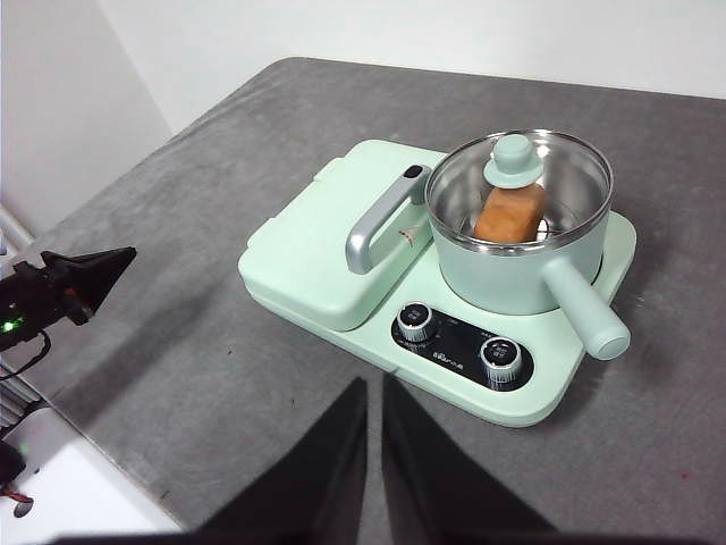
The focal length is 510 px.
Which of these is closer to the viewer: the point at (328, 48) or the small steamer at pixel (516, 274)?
Looks like the small steamer at pixel (516, 274).
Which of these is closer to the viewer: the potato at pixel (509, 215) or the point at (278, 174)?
Looks like the potato at pixel (509, 215).
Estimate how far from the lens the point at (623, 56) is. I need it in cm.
About 73.5cm from the camera.
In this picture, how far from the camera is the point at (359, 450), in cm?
10.1cm from the camera.
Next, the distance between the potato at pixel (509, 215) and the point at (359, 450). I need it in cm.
37.2cm or so.
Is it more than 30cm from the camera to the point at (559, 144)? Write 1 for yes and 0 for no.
1
